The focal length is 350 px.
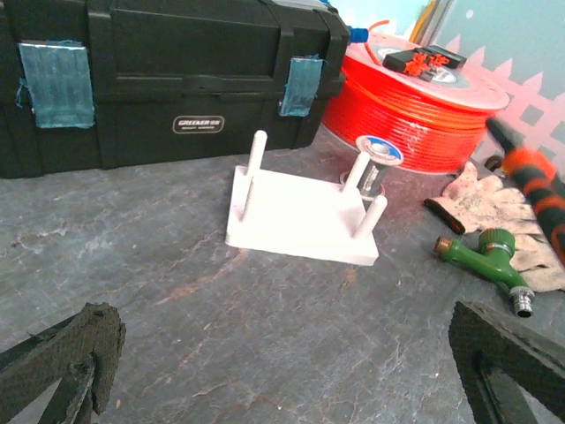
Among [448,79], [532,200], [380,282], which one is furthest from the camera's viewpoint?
[448,79]

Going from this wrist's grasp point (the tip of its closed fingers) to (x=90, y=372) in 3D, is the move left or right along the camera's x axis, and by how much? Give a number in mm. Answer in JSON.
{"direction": "left", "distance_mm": 50}

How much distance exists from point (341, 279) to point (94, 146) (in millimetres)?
293

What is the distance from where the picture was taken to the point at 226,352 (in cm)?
26.4

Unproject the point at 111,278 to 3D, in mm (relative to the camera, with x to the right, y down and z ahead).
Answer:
(-149, 53, 289)

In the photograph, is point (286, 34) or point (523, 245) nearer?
point (286, 34)

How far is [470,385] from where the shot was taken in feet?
0.282

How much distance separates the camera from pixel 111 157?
37.5 centimetres

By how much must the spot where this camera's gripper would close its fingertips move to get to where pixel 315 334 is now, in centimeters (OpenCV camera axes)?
(2.3, 6.7, 19.8)

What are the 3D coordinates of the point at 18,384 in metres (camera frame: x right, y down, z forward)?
(-0.049, 0.031, 0.062)

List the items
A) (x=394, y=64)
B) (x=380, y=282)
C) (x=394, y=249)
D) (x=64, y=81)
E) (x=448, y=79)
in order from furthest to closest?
(x=448, y=79) → (x=394, y=64) → (x=394, y=249) → (x=380, y=282) → (x=64, y=81)

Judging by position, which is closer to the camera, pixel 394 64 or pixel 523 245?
pixel 523 245

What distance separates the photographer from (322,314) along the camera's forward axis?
12.26 inches

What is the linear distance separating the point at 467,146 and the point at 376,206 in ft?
1.054

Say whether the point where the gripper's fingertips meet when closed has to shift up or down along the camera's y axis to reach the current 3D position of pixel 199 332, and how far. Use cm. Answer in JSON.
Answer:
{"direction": "down", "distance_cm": 5.8}

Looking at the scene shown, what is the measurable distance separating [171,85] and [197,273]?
188mm

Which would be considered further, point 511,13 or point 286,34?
point 511,13

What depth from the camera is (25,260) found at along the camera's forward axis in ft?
0.928

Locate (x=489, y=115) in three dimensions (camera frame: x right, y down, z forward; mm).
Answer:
(317, -158, 536)

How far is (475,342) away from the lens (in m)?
0.083

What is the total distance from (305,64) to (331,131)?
188mm

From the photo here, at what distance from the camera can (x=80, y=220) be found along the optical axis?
327mm

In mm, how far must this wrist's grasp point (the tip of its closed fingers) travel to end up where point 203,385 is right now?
180

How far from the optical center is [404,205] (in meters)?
0.481

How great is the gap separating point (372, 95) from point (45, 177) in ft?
1.415

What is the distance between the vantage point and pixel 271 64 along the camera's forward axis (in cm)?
39.1

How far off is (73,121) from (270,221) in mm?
209
